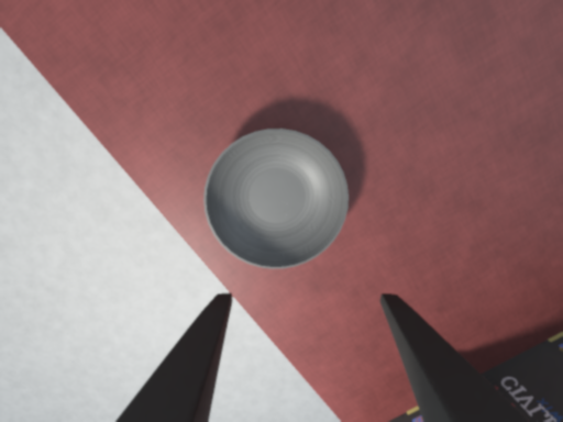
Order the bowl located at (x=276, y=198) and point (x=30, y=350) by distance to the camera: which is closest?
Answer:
The bowl located at (x=276, y=198)
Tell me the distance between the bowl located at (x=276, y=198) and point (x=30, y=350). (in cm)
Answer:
Approximately 200.7cm
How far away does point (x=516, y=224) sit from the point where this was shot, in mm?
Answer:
Approximately 413mm
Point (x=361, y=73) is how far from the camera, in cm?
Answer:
Approximately 34.0cm
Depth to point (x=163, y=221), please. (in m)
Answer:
Approximately 1.325m
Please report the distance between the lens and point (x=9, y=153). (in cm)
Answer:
Approximately 119.8cm
